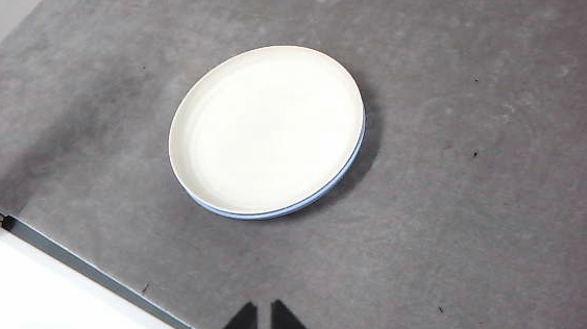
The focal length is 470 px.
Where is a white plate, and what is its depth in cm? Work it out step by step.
Position in the image: (268, 130)
Edges: (177, 177), (357, 87)
Apparent size = √((357 − 177)² + (177 − 87)²) = 201 px
Real size ≈ 20.1 cm
Depth = focal length × real size ÷ apparent size = 470 × 20.1 ÷ 201 = 47.0 cm
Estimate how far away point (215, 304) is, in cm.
42.5
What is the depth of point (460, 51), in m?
0.484
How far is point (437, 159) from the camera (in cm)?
42.9
